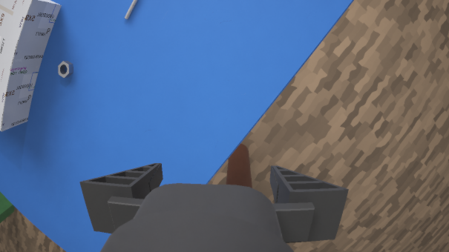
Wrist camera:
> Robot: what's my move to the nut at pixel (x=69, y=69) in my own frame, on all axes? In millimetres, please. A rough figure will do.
195 millimeters to the left, 75 millimeters up and 122 millimeters forward.
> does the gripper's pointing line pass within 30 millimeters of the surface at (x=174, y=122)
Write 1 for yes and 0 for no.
0
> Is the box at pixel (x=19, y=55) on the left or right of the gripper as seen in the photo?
Left.
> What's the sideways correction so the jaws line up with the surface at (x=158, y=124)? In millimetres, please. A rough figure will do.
Something like 77 millimeters to the left.
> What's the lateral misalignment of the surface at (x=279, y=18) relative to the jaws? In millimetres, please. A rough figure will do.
About 63 millimeters to the right, I think.
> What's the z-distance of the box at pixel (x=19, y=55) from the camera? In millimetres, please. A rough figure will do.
I'd estimate 213 millimeters.
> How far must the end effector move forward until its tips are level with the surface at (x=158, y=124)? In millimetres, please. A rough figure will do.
The surface at (x=158, y=124): 128 millimeters.
